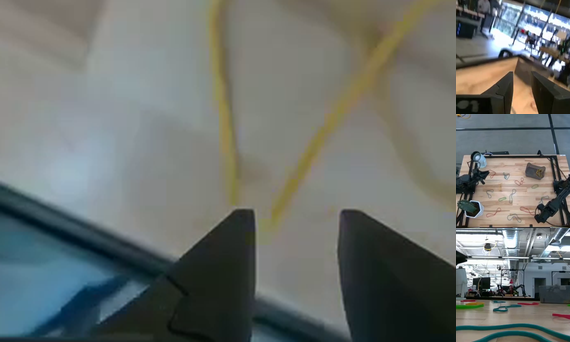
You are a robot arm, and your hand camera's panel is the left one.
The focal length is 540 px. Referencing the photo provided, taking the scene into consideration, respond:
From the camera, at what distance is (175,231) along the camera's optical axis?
17.2cm

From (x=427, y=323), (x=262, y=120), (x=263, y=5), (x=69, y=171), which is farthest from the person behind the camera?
(x=69, y=171)

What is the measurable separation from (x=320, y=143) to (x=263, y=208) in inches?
1.16

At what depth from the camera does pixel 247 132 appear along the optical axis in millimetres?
141

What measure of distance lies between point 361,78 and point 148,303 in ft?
0.259

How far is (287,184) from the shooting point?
0.150m

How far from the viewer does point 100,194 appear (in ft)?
0.552

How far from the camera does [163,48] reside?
12.9 cm

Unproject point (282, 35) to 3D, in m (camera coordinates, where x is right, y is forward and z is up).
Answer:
(0.012, 0.120, 0.031)

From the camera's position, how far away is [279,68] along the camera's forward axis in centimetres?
12.6

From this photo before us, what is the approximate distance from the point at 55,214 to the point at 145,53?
7.2cm

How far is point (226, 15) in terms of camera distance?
120 millimetres

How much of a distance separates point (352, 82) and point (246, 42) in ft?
0.089

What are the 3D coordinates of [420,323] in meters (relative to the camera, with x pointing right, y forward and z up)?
(0.024, 0.068, -0.019)

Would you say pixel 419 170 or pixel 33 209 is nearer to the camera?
pixel 419 170

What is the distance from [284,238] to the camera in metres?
0.166

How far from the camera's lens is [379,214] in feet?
0.496

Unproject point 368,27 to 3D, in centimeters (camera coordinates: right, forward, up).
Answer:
(3.1, 11.5, 3.2)

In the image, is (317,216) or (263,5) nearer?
(263,5)

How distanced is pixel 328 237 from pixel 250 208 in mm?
25

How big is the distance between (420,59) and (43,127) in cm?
10.3

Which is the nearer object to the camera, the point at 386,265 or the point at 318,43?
the point at 386,265

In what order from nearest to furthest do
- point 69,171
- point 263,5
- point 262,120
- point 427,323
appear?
point 427,323 < point 263,5 < point 262,120 < point 69,171
